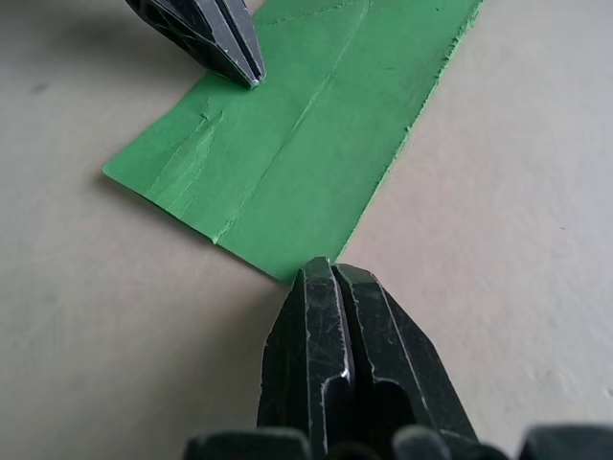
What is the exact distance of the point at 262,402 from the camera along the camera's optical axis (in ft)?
0.195

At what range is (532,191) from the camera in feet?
0.385

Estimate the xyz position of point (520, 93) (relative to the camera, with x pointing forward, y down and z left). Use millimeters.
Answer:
(130, -47, -75)

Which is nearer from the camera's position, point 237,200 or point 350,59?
point 237,200

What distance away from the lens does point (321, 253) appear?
108 millimetres

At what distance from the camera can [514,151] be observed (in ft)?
0.402

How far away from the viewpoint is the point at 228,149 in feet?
0.404

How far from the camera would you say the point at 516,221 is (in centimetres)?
11.3

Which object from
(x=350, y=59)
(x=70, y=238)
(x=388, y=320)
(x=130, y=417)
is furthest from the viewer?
(x=350, y=59)

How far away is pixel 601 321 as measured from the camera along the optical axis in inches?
3.96

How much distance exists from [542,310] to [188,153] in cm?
11.6

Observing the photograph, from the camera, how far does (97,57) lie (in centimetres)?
14.0

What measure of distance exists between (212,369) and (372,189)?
6.8 cm

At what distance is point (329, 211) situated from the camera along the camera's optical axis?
113 millimetres

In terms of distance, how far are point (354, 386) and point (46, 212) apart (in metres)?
0.109

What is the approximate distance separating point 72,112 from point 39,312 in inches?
2.78

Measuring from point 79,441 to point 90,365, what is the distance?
0.017 meters

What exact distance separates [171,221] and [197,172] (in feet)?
0.059

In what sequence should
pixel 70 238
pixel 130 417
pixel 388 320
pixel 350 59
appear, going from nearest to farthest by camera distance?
pixel 388 320 < pixel 130 417 < pixel 70 238 < pixel 350 59

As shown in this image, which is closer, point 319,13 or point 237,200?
point 237,200

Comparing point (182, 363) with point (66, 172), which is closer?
point (182, 363)

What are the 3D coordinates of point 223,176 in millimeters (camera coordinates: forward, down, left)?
(118, -16, 26)

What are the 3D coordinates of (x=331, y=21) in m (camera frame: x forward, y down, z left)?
(0.145, -0.080, -0.010)
